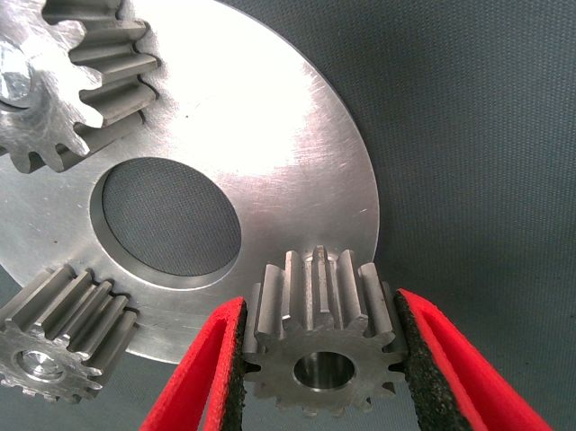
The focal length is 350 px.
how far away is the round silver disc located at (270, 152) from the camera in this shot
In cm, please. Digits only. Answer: 9.7
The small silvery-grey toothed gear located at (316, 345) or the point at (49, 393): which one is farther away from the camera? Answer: point at (49, 393)
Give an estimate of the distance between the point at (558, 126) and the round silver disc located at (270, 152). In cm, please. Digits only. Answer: 7.8
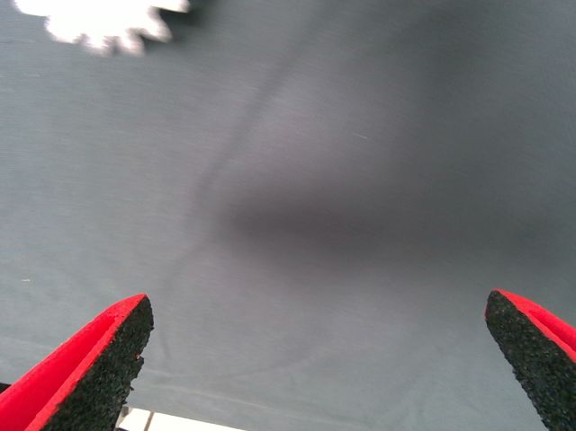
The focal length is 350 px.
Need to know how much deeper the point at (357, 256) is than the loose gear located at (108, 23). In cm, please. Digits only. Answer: 4.9
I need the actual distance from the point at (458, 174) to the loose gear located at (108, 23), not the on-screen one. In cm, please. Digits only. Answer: 12.0
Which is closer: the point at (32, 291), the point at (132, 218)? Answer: point at (132, 218)
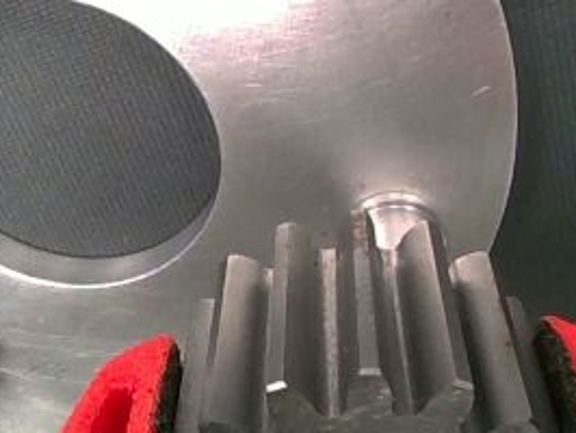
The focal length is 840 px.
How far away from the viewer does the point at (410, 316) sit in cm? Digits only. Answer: 8.7
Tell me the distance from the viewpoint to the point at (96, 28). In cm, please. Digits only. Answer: 11.9
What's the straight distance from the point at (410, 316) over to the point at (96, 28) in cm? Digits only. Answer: 6.3
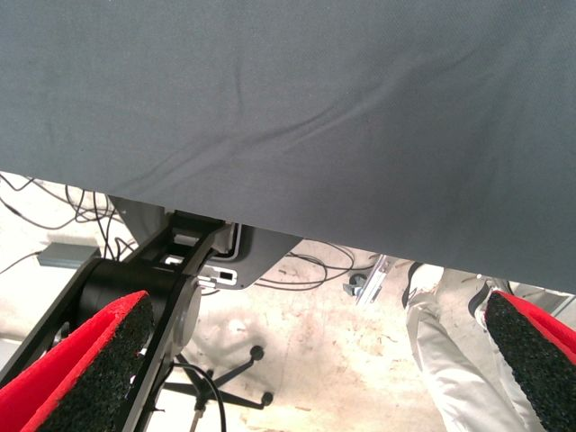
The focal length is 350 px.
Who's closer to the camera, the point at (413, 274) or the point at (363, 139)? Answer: point at (363, 139)
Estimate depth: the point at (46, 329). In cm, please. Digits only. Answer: 40.8
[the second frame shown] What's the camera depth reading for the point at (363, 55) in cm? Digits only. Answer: 10.0
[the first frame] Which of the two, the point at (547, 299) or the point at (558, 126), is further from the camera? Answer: point at (547, 299)
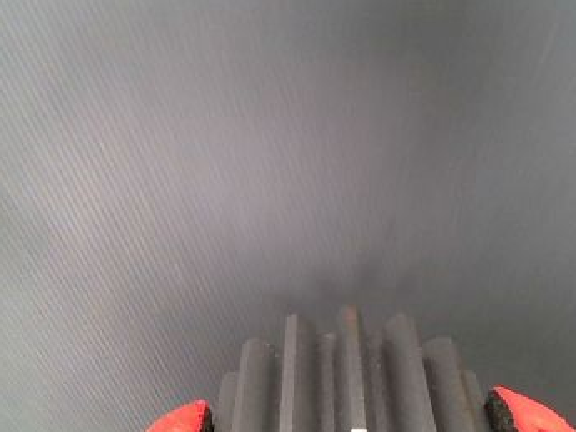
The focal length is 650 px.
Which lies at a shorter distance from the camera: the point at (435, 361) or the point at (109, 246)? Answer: point at (435, 361)
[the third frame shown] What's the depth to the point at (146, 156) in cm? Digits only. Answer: 13.0
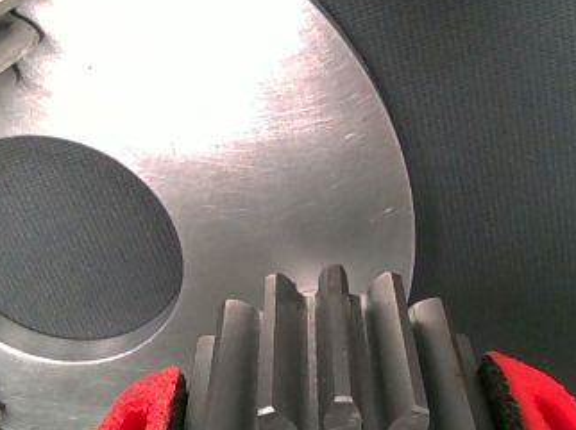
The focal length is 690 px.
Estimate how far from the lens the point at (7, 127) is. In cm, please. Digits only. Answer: 11.8
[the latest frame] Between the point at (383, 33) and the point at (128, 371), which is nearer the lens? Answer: point at (383, 33)
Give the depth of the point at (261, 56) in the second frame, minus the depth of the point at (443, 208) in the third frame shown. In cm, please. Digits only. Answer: -2.5
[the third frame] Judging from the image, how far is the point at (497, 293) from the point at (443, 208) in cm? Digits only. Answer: 3.5
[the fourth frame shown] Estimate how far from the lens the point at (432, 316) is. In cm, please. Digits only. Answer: 137.0
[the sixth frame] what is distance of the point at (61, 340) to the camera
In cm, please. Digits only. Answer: 14.5
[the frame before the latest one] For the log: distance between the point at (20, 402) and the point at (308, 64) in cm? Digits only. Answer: 9.3
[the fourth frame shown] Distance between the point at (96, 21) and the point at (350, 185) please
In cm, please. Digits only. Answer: 16.7
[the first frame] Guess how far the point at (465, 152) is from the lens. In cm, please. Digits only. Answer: 9.8
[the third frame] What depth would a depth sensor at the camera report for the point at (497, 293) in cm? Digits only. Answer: 9.2
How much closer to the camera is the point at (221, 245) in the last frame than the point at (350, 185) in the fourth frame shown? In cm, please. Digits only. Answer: 9.1
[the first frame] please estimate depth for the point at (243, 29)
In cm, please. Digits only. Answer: 8.2
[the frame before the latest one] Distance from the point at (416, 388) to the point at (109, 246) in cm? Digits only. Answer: 6.6
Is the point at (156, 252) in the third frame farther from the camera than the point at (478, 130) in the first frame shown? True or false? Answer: True.
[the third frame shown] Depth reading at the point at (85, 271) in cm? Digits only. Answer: 14.0
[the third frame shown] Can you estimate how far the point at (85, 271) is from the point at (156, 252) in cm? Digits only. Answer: 1.3
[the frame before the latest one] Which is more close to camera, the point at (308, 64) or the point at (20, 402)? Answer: point at (308, 64)
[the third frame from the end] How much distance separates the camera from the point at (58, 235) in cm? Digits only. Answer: 132.0
